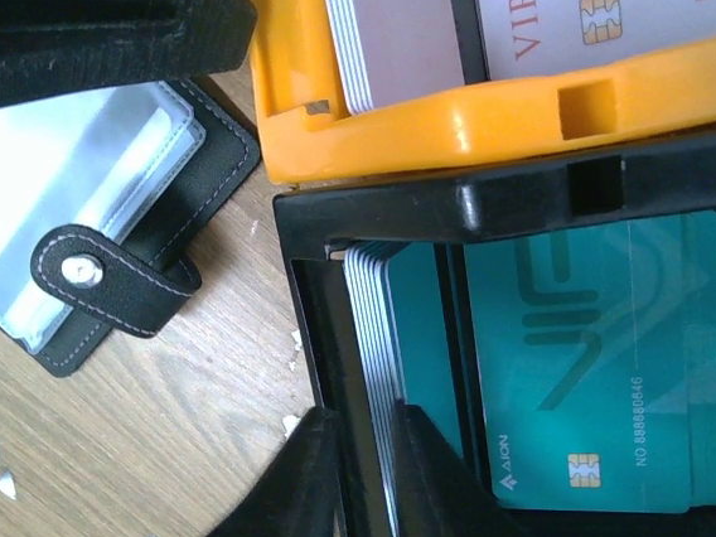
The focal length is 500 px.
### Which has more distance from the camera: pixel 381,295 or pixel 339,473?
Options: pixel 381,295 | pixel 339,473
pixel 339,473

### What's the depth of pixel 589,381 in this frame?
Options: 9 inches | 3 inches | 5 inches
5 inches

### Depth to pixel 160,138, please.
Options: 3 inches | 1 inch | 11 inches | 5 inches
5 inches

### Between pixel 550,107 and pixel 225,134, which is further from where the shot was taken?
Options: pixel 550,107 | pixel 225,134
pixel 225,134

